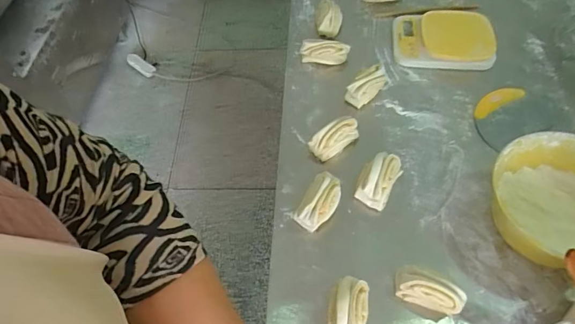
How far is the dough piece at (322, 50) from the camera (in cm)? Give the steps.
Opposite edges: (299, 49), (348, 54)
Physical span ≈ 10.0 cm
Span in pixels = √((348 - 299)² + (54 - 49)²) = 49 px
Focal length ≈ 410 px
Distance = focal length × physical span / span in pixels = 410 × 10.0 / 49 = 83.7 cm
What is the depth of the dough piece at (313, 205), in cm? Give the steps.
Opposite edges: (335, 176), (303, 228)
Physical span ≈ 9.7 cm
Span in pixels = √((335 - 303)² + (228 - 176)²) = 61 px
Distance = focal length × physical span / span in pixels = 410 × 9.7 / 61 = 65.2 cm
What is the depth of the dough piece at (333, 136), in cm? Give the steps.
Opposite edges: (313, 154), (356, 120)
Physical span ≈ 9.7 cm
Span in pixels = √((356 - 313)² + (154 - 120)²) = 55 px
Distance = focal length × physical span / span in pixels = 410 × 9.7 / 55 = 72.3 cm
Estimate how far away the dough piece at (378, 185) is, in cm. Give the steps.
Opposite edges: (394, 154), (366, 205)
Physical span ≈ 9.6 cm
Span in pixels = √((394 - 366)² + (205 - 154)²) = 58 px
Distance = focal length × physical span / span in pixels = 410 × 9.6 / 58 = 67.9 cm
